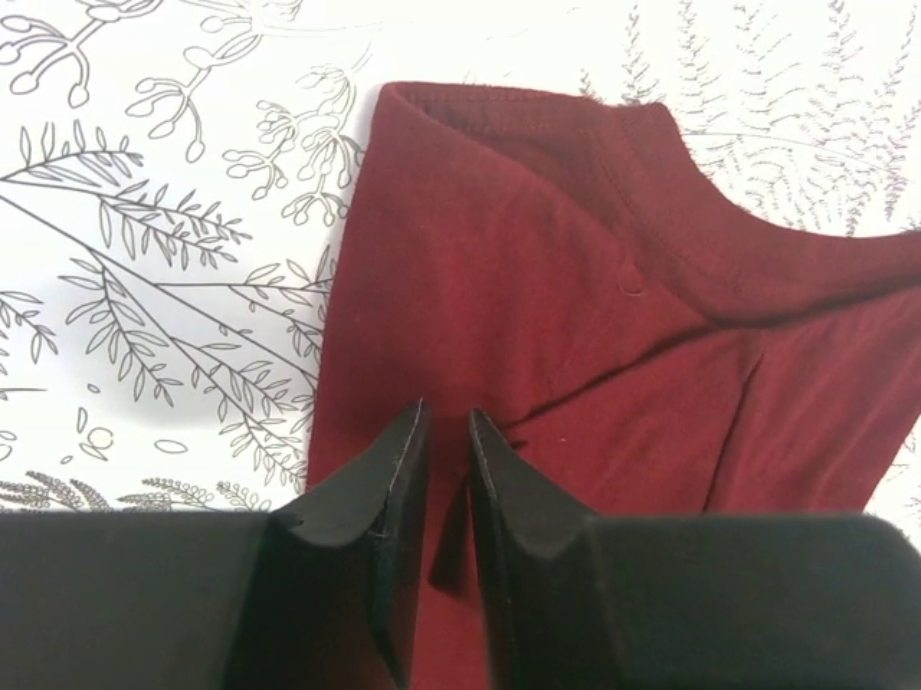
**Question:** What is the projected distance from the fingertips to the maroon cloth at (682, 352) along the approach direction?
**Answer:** about 3.5 cm

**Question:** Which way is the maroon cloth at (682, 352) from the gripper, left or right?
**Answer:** right

